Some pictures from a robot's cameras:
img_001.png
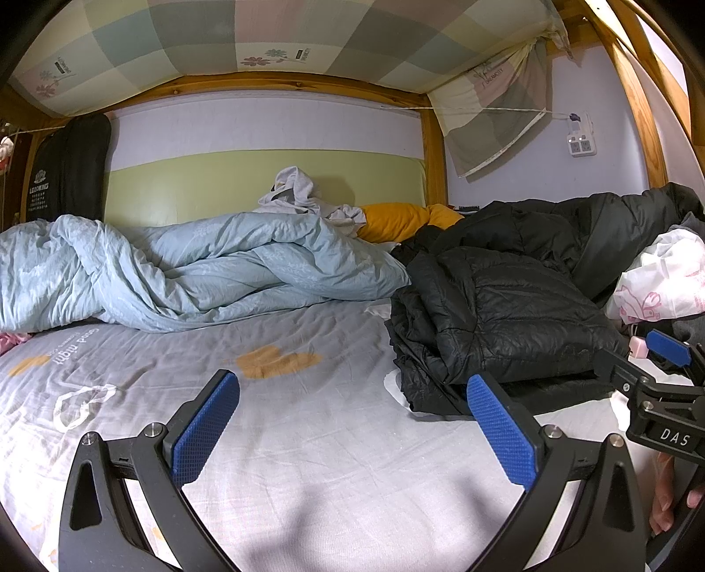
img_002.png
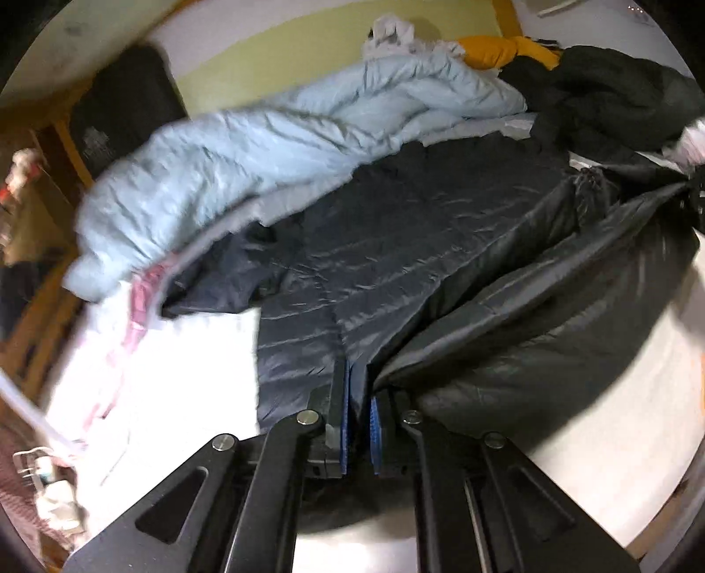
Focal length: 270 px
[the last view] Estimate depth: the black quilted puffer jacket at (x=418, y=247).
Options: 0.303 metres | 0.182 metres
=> 0.303 metres
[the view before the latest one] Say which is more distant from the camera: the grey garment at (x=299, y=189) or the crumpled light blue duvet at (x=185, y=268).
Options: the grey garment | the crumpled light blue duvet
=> the grey garment
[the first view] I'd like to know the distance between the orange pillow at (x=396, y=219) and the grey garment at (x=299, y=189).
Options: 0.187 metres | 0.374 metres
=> 0.374 metres
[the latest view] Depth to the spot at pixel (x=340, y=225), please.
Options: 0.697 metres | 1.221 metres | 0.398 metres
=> 0.398 metres
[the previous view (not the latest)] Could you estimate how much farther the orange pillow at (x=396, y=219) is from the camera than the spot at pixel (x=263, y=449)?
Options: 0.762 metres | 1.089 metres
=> 0.762 metres
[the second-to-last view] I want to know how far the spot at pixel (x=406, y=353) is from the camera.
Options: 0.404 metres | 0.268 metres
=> 0.268 metres
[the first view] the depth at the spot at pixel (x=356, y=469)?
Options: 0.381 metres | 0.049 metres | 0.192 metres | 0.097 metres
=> 0.192 metres
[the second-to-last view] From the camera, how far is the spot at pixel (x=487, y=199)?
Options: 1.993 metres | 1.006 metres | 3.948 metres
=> 1.006 metres
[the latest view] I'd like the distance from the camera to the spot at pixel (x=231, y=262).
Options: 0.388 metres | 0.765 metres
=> 0.388 metres
